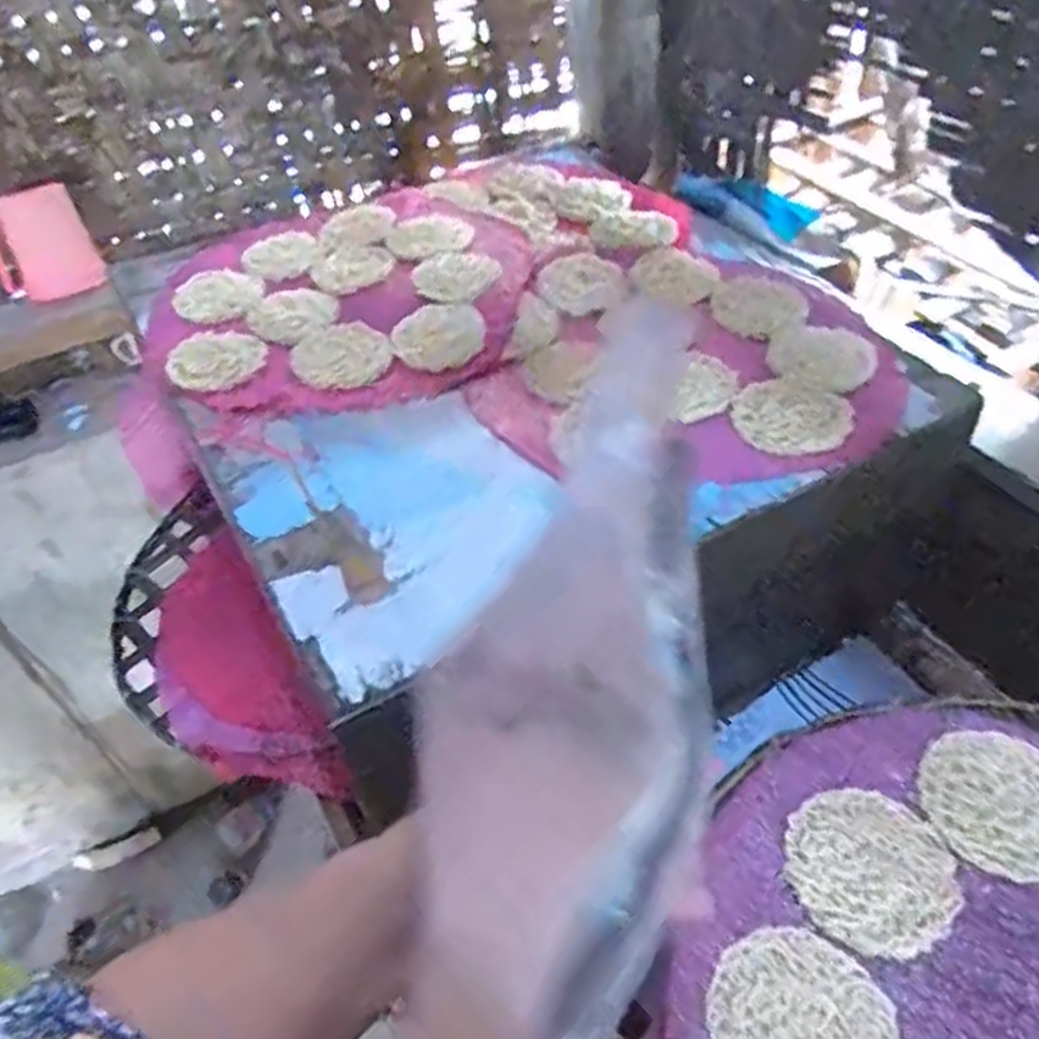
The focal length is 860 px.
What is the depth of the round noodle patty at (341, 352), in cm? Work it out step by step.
Endpoints: (290, 368), (391, 347)
Real size ≈ 8.5 cm
Size in the image = √((391 − 290)² + (368 − 347)²) = 103 px
Distance = focal length × real size ÷ size in the image = 860 × 8.5 ÷ 103 = 71.0 cm
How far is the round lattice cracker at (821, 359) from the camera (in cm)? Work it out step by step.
Endpoints: (770, 339), (875, 372)
Real size ≈ 8.7 cm
Size in the image = √((875 − 770)² + (372 − 339)²) = 110 px
Distance = focal length × real size ÷ size in the image = 860 × 8.7 ÷ 110 = 68.0 cm
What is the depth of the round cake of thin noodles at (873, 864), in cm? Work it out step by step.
Endpoints: (783, 866), (956, 866)
Real size ≈ 8.6 cm
Size in the image = 956 − 783 = 173 px
Distance = focal length × real size ÷ size in the image = 860 × 8.6 ÷ 173 = 42.8 cm
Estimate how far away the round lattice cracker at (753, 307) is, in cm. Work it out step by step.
Endpoints: (712, 293), (804, 322)
Real size ≈ 8.2 cm
Size in the image = √((804 − 712)² + (322 − 293)²) = 96 px
Distance = focal length × real size ÷ size in the image = 860 × 8.2 ÷ 96 = 73.5 cm
